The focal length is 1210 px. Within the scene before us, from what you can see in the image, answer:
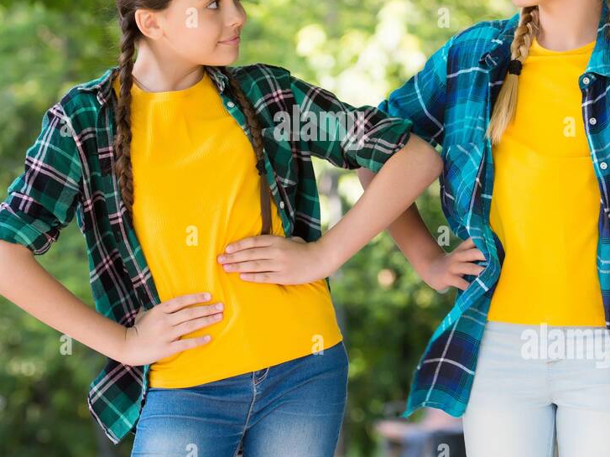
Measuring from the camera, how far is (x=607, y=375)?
87.7 inches

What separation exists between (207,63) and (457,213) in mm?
573

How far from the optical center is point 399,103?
251cm

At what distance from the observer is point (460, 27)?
37.4 ft

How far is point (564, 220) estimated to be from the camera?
2.27m

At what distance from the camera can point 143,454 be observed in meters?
2.22

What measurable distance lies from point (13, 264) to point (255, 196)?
0.46 meters

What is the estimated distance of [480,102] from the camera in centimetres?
235

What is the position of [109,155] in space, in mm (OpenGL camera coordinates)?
(-364, 136, -2252)

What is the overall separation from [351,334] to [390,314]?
0.60 meters

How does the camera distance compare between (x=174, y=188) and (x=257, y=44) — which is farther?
(x=257, y=44)

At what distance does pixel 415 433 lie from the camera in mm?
9237

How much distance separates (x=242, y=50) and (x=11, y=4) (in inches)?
287

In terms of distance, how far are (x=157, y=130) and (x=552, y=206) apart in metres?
0.76

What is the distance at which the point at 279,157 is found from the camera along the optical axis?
234 cm

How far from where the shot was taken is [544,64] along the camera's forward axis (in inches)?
93.3

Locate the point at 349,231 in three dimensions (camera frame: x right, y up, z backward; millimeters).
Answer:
(84, -6, -2297)

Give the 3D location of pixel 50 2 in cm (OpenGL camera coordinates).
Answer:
(-111, 99, -527)

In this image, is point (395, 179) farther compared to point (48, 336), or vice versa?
point (48, 336)

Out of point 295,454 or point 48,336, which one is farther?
point 48,336

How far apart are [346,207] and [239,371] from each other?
9.76 meters
